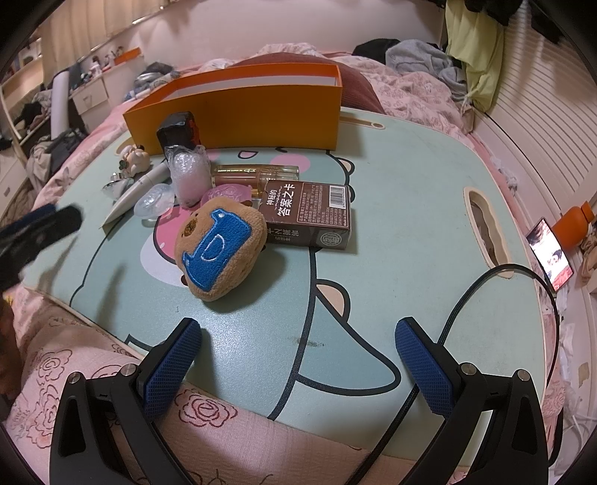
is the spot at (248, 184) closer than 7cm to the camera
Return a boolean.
False
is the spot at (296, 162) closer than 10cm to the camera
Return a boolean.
False
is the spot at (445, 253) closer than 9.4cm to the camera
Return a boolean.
False
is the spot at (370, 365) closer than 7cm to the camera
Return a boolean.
False
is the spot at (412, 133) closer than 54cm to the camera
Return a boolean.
True
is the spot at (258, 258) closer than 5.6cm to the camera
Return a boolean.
False
